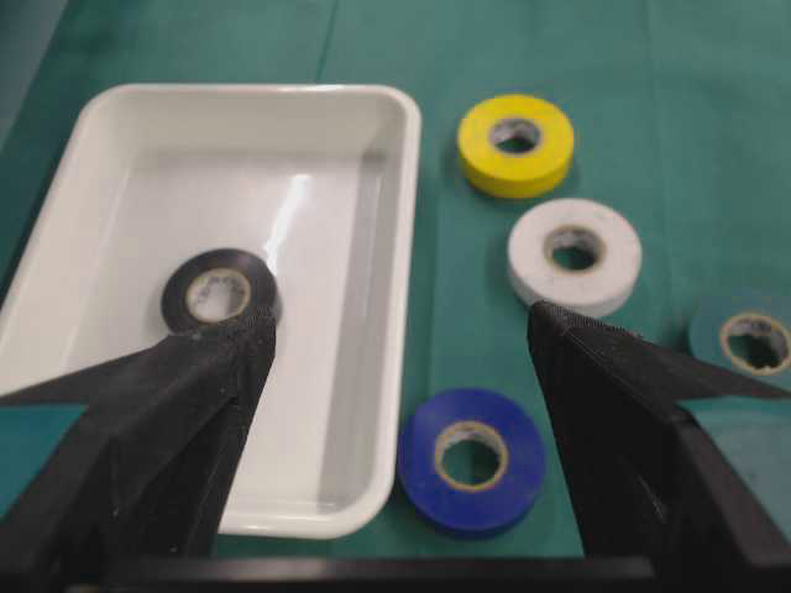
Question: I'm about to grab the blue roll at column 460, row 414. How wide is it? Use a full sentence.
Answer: The physical width of the blue roll at column 460, row 414 comes out to 7.5 cm.

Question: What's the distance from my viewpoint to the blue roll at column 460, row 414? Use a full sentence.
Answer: The blue roll at column 460, row 414 lies at roughly 41.1 cm from the camera.

